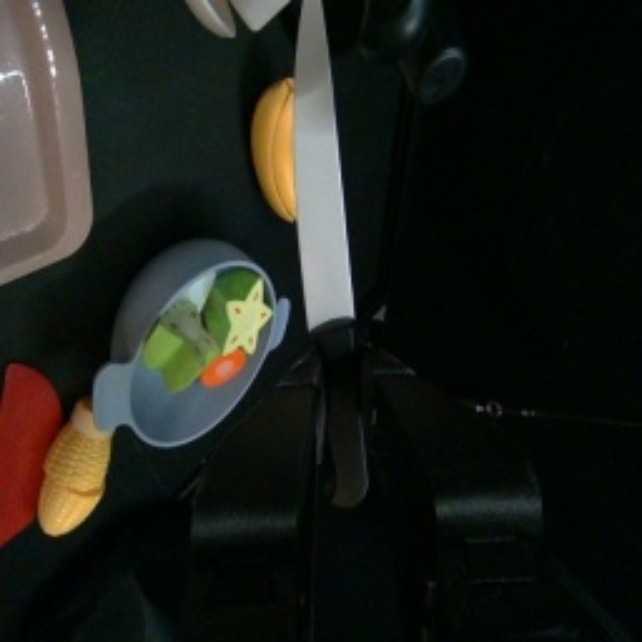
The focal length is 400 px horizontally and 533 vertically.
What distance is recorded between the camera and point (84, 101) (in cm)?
20.4

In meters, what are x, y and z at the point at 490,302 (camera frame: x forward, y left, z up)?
(0.467, -0.199, 0.015)

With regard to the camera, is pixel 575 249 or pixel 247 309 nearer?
pixel 247 309

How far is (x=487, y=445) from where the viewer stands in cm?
8.0

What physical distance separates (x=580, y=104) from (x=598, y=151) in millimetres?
34

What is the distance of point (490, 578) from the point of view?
68 mm

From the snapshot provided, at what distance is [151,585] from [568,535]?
1.660 feet

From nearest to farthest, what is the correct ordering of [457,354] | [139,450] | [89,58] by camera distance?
[89,58], [139,450], [457,354]

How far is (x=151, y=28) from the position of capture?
213mm

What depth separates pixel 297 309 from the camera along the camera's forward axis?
0.44 m

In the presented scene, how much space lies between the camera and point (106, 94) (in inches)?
8.27

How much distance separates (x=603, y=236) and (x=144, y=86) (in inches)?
15.07

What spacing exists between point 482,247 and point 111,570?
1.496 feet

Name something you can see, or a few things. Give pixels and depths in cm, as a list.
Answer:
- banana (277, 139): 27.1 cm
- pairing knife (322, 179): 11.5 cm

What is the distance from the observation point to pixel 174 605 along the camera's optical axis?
15.00 inches

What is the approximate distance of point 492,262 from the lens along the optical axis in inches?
17.53

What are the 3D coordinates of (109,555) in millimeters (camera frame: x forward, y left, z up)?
(355, 195, -161)

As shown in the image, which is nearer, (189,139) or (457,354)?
(189,139)
